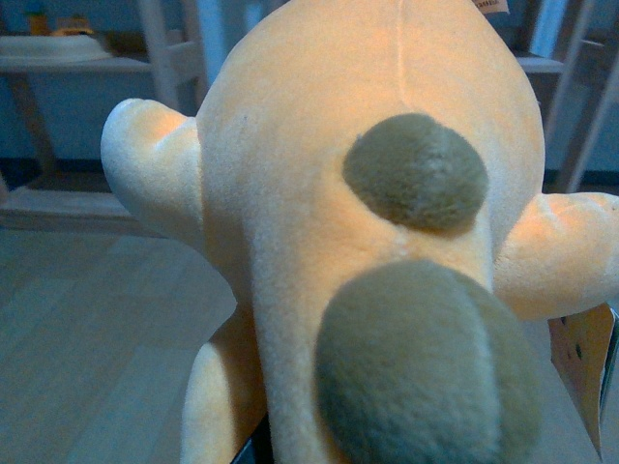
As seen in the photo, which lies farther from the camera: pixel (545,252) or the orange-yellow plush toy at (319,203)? From the camera's viewpoint, the farther of pixel (545,252) and the orange-yellow plush toy at (319,203) is pixel (545,252).
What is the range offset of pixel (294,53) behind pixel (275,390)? Relative to the camera, pixel (294,53) is deeper than pixel (275,390) by 3.1 cm.
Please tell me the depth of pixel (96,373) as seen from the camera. In this image, the depth of pixel (96,373) is roughly 75.1 cm.
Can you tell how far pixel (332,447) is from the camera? Looking through the camera, pixel (332,447) is about 5.4 cm away.
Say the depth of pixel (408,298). The camera depth at pixel (408,298) is 5.2 cm.
